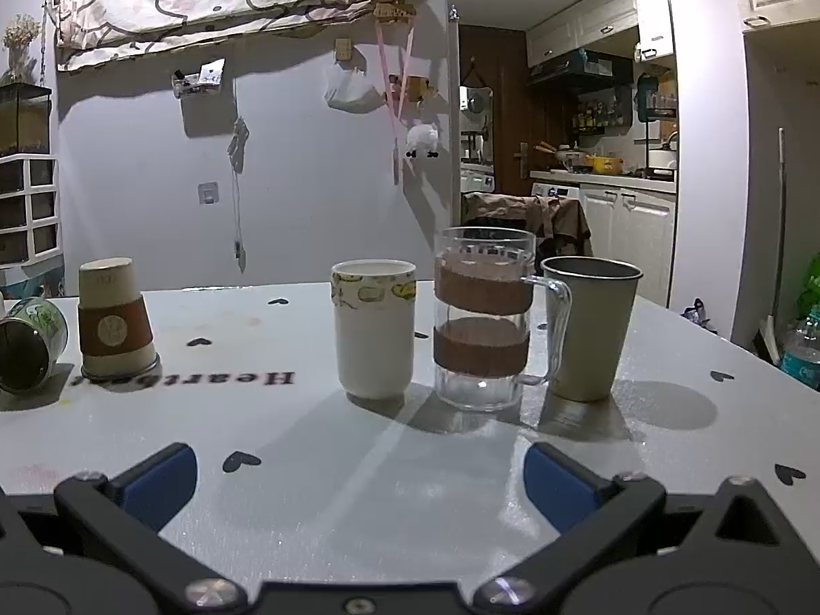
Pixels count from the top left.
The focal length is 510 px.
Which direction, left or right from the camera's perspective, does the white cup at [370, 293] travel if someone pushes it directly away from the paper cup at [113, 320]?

Right.

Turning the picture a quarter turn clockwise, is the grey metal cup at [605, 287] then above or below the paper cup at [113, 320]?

Below.

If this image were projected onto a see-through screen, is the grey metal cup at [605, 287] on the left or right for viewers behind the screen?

Left.

